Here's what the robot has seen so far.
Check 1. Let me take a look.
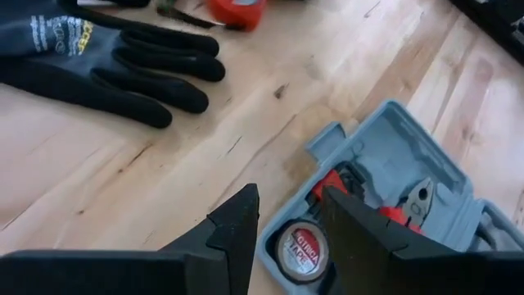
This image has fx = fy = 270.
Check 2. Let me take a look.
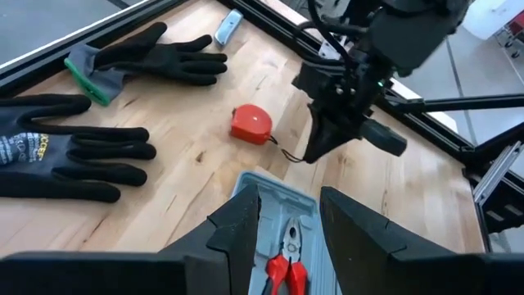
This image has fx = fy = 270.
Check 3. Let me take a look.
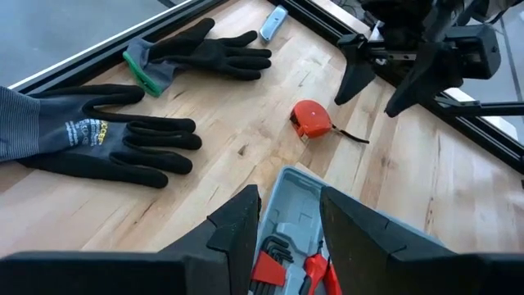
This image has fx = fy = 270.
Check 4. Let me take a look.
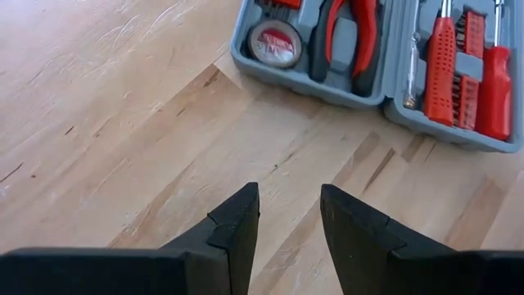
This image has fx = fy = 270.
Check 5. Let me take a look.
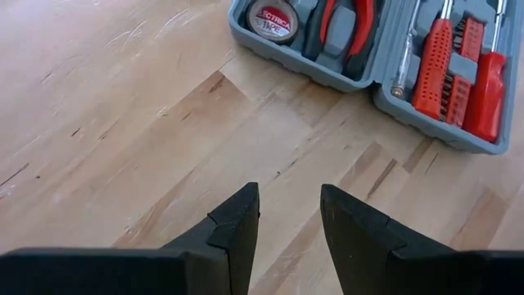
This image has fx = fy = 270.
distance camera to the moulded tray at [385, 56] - 0.220 metres
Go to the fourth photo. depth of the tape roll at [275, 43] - 0.198 metres
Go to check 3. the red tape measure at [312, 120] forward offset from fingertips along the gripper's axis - 0.289 metres
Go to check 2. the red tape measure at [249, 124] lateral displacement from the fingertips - 0.033 metres left
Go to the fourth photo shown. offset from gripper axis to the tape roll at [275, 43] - 0.002 metres left, 0.063 metres up
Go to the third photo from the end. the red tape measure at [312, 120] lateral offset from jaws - 0.060 metres right
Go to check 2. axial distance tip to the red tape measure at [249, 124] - 0.278 metres
